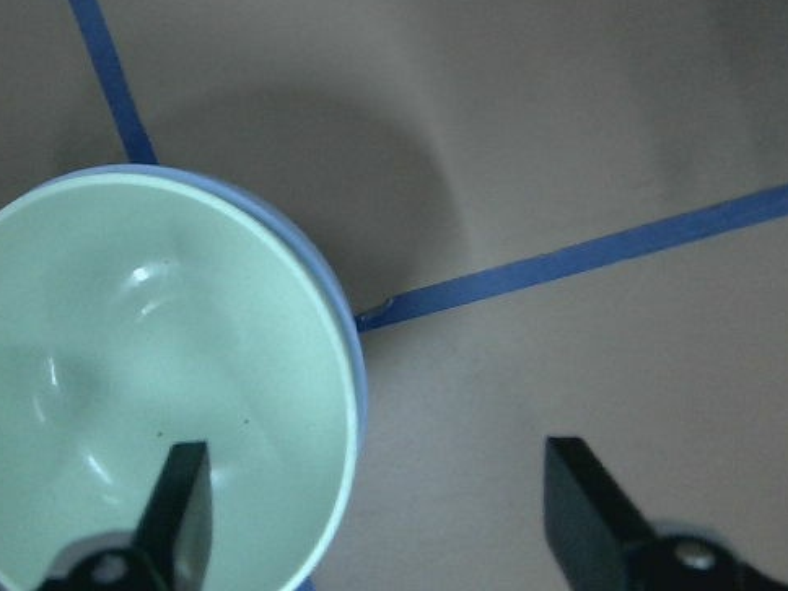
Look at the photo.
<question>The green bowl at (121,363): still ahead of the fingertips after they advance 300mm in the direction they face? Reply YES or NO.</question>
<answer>NO.</answer>
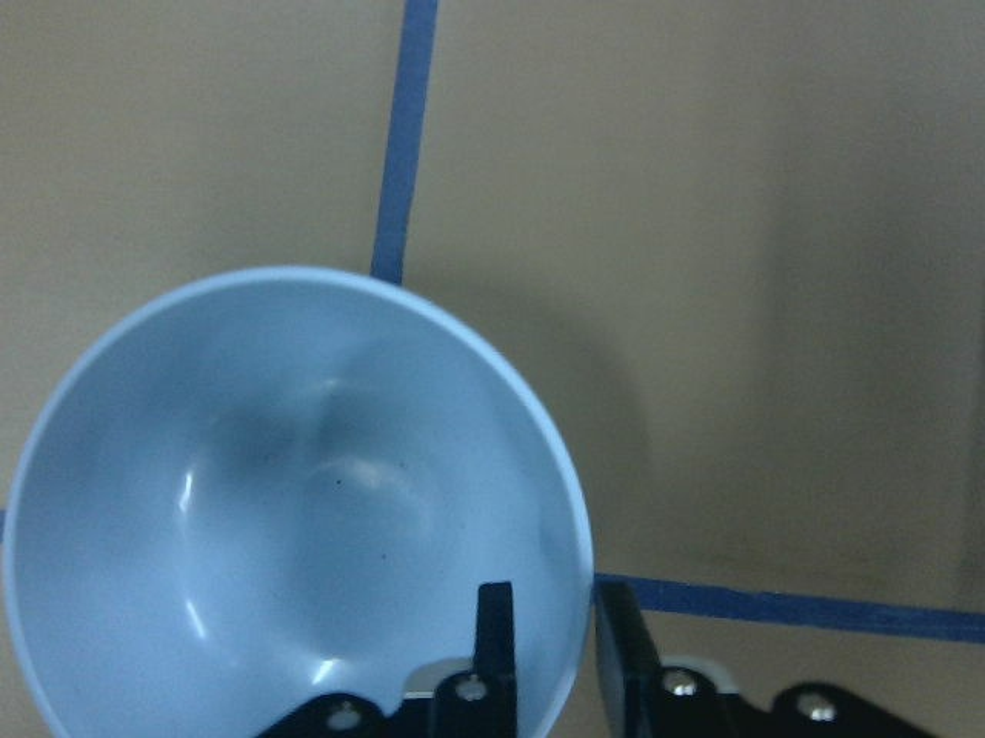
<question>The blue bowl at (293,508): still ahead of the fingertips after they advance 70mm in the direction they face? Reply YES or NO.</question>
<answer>NO.</answer>
